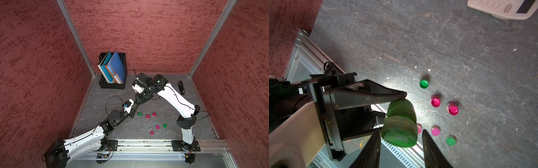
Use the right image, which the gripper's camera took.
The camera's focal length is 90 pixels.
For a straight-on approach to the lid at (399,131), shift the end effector 0.002 meters to the left and 0.016 meters up.
